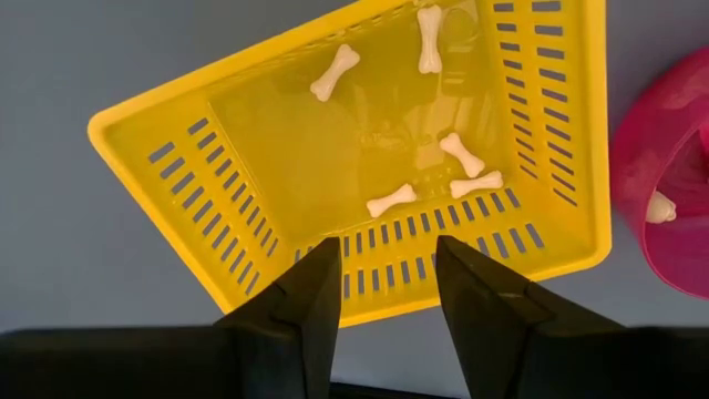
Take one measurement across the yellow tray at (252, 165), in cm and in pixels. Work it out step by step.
Physical size: about 15.2 cm
Opposite edges: (147, 214), (605, 102)
Apparent size = sqrt((605 - 147)^2 + (214 - 102)^2) = 471 px
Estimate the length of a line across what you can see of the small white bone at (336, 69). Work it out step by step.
Physical size: about 2.4 cm
Opposite edges: (315, 95), (352, 50)
Apparent size = sqrt((352 - 315)^2 + (95 - 50)^2) = 58 px
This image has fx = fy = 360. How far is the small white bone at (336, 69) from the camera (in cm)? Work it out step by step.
Distance from the camera = focal length * physical size / apparent size = 360 * 2.4 / 58 = 14.9 cm
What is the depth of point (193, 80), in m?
0.10
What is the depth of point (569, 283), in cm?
20.9
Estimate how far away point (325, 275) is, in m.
0.08
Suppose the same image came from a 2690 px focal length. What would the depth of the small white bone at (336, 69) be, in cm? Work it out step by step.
Distance from the camera = focal length * physical size / apparent size = 2690 * 2.4 / 58 = 111.3 cm
